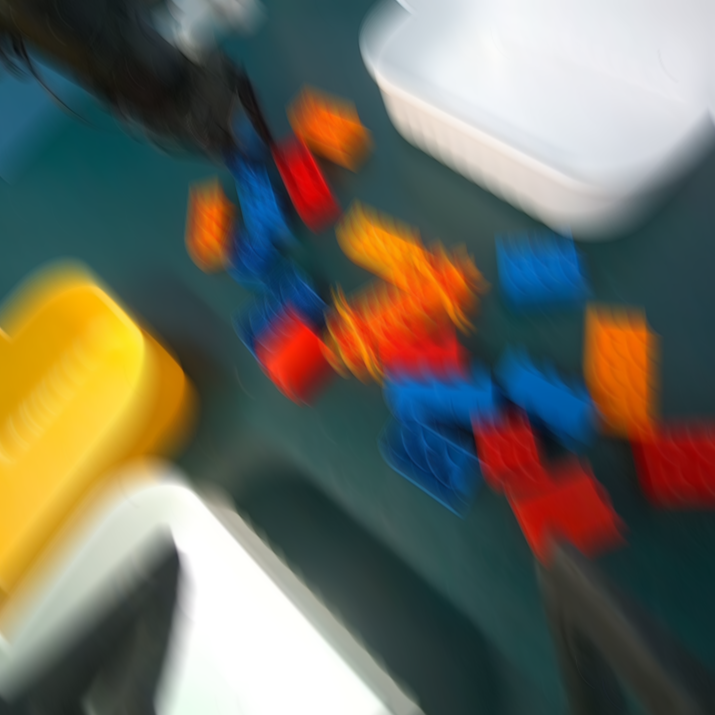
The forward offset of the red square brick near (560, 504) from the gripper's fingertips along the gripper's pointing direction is three inches.
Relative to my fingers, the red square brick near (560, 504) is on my right.
